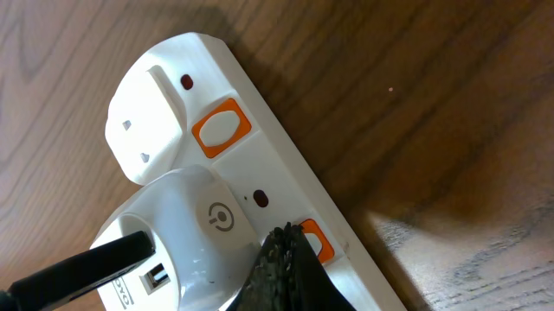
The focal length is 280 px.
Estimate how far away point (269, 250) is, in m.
0.08
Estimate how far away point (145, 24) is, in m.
0.15
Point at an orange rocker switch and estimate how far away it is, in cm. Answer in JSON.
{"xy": [222, 128], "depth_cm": 10.8}
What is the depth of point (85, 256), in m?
0.07
